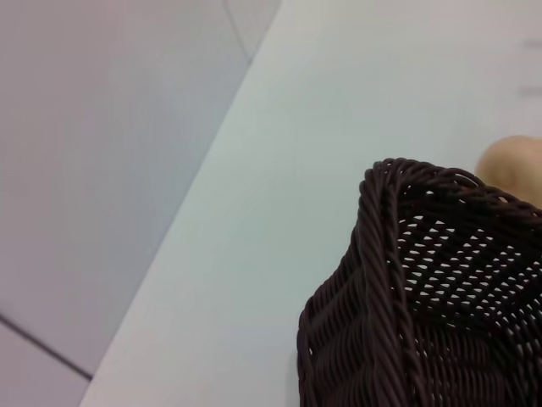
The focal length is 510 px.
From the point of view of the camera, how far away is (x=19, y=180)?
0.397 metres

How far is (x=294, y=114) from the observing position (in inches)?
22.90

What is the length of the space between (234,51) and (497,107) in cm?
29.6

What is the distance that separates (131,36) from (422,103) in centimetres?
30.3

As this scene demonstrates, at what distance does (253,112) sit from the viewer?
598 mm

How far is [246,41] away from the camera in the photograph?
63.5cm

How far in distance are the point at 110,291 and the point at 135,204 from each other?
0.086 metres

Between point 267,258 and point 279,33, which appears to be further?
point 279,33

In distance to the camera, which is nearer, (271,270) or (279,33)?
(271,270)

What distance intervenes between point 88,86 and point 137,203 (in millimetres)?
127

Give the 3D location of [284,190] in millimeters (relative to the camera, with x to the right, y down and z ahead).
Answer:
(20, -16, 521)

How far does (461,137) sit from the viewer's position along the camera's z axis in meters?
0.518

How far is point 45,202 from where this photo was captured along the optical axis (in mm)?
416

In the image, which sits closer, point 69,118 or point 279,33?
point 69,118

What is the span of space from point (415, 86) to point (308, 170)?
158 mm

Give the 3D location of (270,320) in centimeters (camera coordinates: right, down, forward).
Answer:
(0.4, 9.8, 43.9)

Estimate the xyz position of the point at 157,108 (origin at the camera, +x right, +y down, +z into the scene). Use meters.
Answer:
(-0.106, -0.096, 0.508)

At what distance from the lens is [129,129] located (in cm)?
48.2

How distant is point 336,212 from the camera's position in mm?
493

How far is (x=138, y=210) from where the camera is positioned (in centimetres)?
51.4
